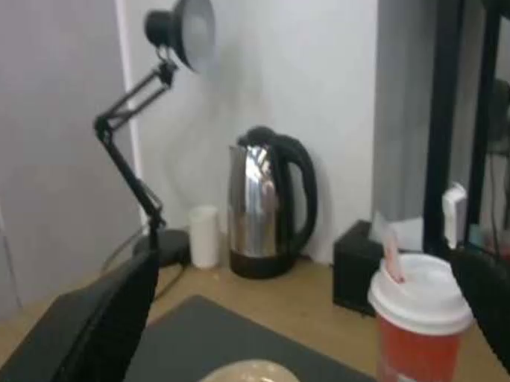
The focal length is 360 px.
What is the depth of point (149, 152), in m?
1.159
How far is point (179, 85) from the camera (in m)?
1.007
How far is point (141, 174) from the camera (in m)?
1.220
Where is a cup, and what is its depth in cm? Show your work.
Location: (203, 217)
Edge pixels: (190, 237), (219, 236)
Span in pixels = √((219 - 190)² + (237 - 236)²) = 29 px
True span ≈ 6.4 cm
Depth = focal length × true span / span in pixels = 360 × 6.4 / 29 = 79.4 cm
